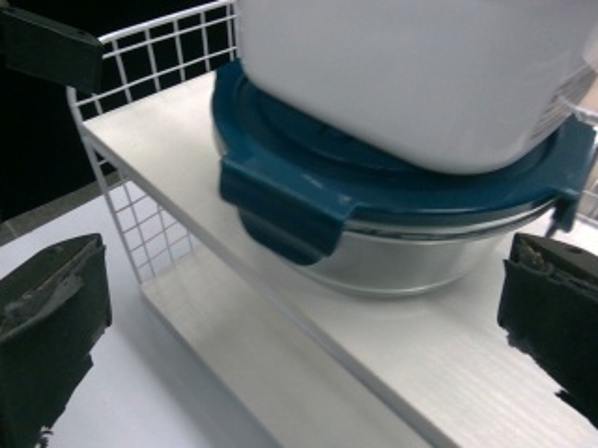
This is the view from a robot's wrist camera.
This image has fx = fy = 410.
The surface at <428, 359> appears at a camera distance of 6.4 in.
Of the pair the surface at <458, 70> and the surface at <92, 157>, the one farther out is the surface at <92, 157>.
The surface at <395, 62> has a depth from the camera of 4.6 in.
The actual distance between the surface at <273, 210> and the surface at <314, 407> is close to 9.8 in.
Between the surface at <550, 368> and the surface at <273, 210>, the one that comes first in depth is the surface at <550, 368>.
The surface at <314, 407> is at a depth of 12.9 in.
